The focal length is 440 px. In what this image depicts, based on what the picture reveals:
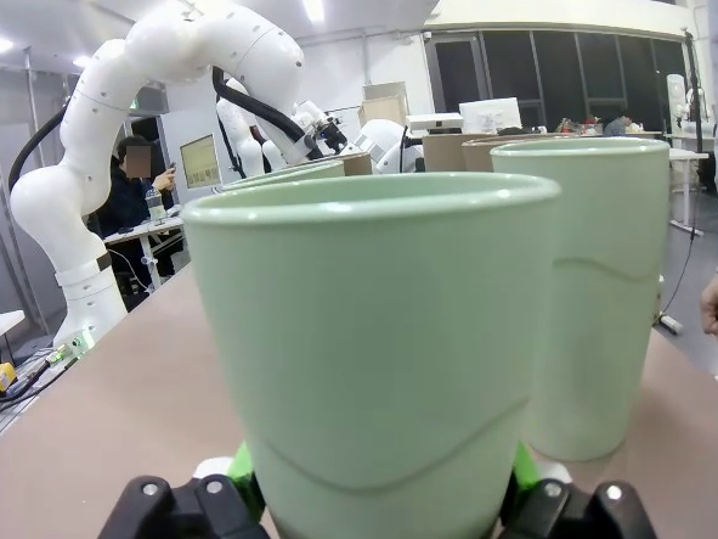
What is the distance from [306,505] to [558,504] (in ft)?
0.183

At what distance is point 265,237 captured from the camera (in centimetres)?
5.7

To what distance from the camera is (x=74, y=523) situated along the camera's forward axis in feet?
0.659

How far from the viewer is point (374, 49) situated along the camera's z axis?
17.484 feet

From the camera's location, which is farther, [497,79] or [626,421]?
[497,79]

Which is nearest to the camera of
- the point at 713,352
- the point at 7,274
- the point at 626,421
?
the point at 626,421

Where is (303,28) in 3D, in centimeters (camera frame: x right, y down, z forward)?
(-70.5, -309.0, 497.9)

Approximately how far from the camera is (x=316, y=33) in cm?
522.2

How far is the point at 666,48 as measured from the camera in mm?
4791

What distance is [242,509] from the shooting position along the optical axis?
3.20 inches

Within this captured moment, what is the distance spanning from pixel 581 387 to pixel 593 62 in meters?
6.515

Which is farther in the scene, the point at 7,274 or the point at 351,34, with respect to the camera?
the point at 351,34

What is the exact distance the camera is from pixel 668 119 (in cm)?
511.5

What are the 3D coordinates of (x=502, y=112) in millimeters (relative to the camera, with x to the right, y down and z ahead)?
(1653, -1822, 4640)

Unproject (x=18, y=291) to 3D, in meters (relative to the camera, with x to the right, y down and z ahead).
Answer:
(-3.086, 0.160, 3.106)

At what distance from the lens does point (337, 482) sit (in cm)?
7.2

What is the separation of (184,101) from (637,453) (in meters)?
6.466

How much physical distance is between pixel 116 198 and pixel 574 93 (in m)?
5.643

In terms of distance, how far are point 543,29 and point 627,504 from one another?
641.1 cm

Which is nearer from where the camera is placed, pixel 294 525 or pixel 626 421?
pixel 294 525

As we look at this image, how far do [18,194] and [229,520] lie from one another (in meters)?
0.757

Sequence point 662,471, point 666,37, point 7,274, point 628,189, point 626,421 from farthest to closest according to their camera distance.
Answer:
point 666,37 → point 7,274 → point 626,421 → point 662,471 → point 628,189

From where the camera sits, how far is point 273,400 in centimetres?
6.9
